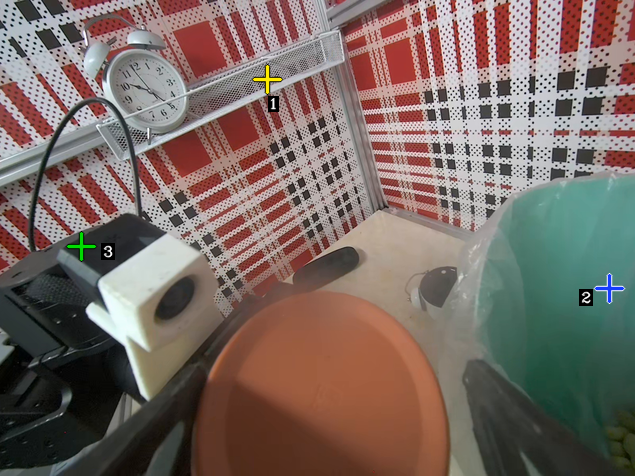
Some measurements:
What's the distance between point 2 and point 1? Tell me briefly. Around 23.2 inches.
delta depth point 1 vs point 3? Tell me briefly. Estimated 17.1 inches.
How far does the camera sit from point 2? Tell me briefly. Looks like 8.4 inches.
